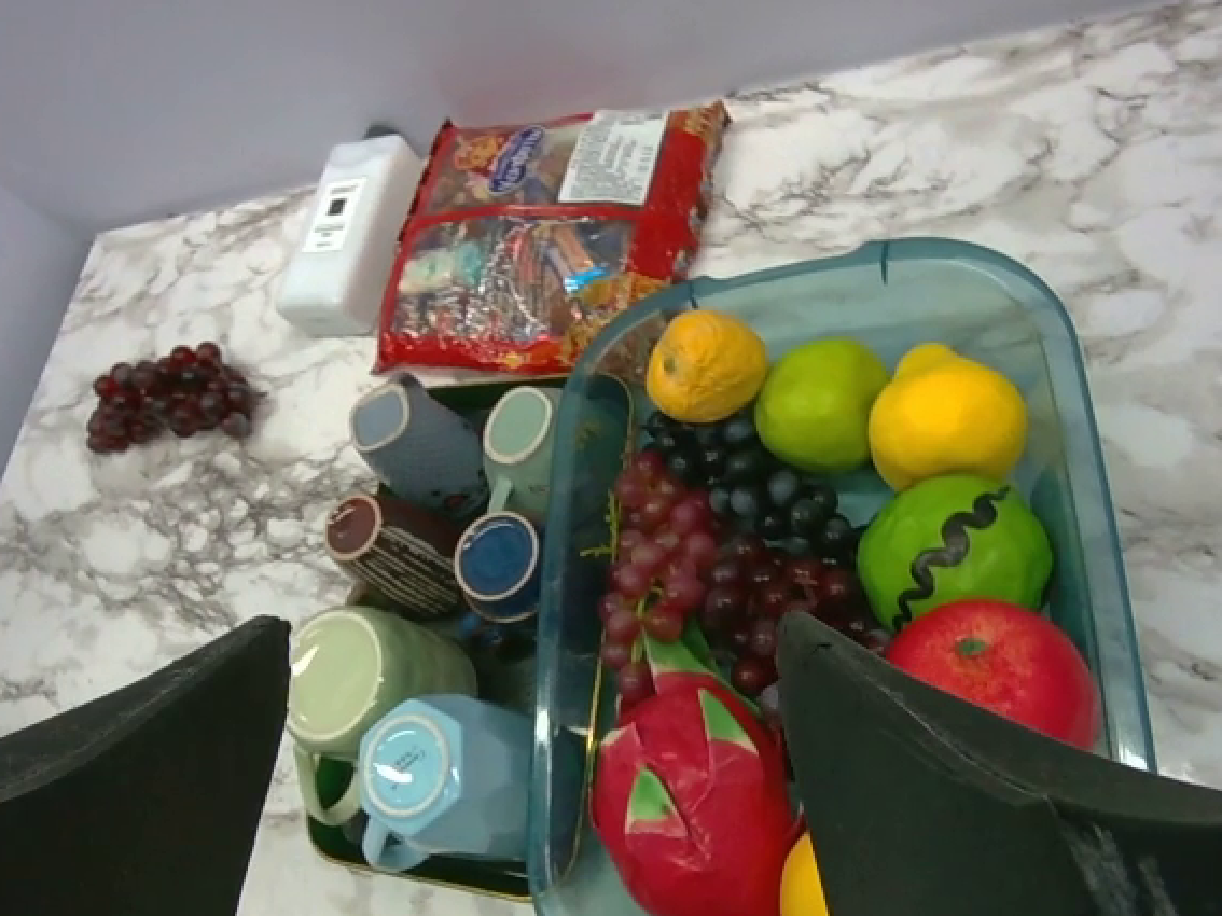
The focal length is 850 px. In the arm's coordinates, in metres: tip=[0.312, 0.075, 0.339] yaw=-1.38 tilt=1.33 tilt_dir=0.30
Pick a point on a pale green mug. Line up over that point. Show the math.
Pale green mug: pixel (358, 658)
Going straight down, the gripper lands at: (817, 810)
Offset right in the image ≈ -0.215 m
Offset up in the image ≈ 0.080 m
Image right, in the arm's axes = (cos(yaw), sin(yaw)) = (cos(-1.38), sin(-1.38)) = (0.190, -0.982)
Image up, in the arm's axes = (-sin(yaw), cos(yaw)) = (0.982, 0.190)
Move = offset right × image right + offset up × image up = -0.215 × (0.190, -0.982) + 0.080 × (0.982, 0.190) = (0.038, 0.226) m
Target = tip + move = (0.312, 0.075) + (0.038, 0.226) = (0.350, 0.301) m
Length of the move = √(0.038² + 0.226²) = 0.229 m
Already lined up (within 0.02 m)? 0.229 ≥ 0.02, so no
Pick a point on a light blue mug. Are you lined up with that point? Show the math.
Light blue mug: pixel (445, 759)
Going straight down, the gripper lands at: (817, 810)
Offset right in the image ≈ -0.145 m
Offset up in the image ≈ 0.019 m
Image right, in the arm's axes = (cos(yaw), sin(yaw)) = (cos(-1.38), sin(-1.38)) = (0.190, -0.982)
Image up, in the arm's axes = (-sin(yaw), cos(yaw)) = (0.982, 0.190)
Move = offset right × image right + offset up × image up = -0.145 × (0.190, -0.982) + 0.019 × (0.982, 0.190) = (-0.009, 0.146) m
Target = tip + move = (0.312, 0.075) + (-0.009, 0.146) = (0.303, 0.221) m
Length of the move = √((-0.009)² + 0.146²) = 0.146 m
Lined up (within 0.02 m)? 0.146 ≥ 0.02, so no
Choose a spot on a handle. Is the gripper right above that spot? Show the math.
Handle: pixel (378, 850)
Going straight down, the gripper lands at: (817, 810)
Offset right in the image ≈ -0.214 m
Offset up in the image ≈ -0.015 m
Image right, in the arm's axes = (cos(yaw), sin(yaw)) = (cos(-1.38), sin(-1.38)) = (0.190, -0.982)
Image up, in the arm's axes = (-sin(yaw), cos(yaw)) = (0.982, 0.190)
Move = offset right × image right + offset up × image up = -0.214 × (0.190, -0.982) + (-0.015) × (0.982, 0.190) = (-0.055, 0.207) m
Target = tip + move = (0.312, 0.075) + (-0.055, 0.207) = (0.257, 0.282) m
Length of the move = √((-0.055)² + 0.207²) = 0.214 m
Lined up (within 0.02 m)? 0.214 ≥ 0.02, so no
